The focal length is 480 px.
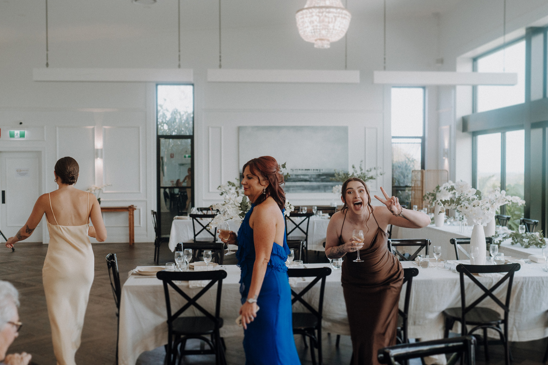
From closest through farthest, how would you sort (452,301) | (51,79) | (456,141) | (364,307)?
(364,307) → (452,301) → (51,79) → (456,141)

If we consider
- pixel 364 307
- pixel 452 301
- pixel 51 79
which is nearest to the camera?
pixel 364 307

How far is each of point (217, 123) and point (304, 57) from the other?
8.30 feet

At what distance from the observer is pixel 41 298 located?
20.1 feet

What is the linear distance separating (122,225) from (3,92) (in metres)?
3.94

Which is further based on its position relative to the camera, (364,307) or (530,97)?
(530,97)

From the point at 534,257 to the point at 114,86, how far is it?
9173mm

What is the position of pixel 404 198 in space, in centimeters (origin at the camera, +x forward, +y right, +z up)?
(1144, 312, -37)

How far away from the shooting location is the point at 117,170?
1091 centimetres

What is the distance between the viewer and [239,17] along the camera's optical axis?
10141 millimetres

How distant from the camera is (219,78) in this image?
7.08 metres

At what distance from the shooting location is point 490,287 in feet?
12.7

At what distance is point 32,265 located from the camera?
830 cm

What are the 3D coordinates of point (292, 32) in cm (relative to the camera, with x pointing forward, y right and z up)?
(1111, 42, 347)

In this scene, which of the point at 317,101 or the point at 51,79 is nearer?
the point at 51,79

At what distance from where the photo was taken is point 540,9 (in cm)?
769

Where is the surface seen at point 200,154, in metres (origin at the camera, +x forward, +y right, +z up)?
(10.93, -1.68, 0.64)

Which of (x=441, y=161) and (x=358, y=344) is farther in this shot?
(x=441, y=161)

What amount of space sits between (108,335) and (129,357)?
1245 mm

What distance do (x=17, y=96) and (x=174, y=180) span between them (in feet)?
12.8

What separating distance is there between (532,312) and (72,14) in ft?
28.8

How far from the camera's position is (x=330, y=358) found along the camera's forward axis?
408cm

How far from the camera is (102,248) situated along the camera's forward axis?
405 inches
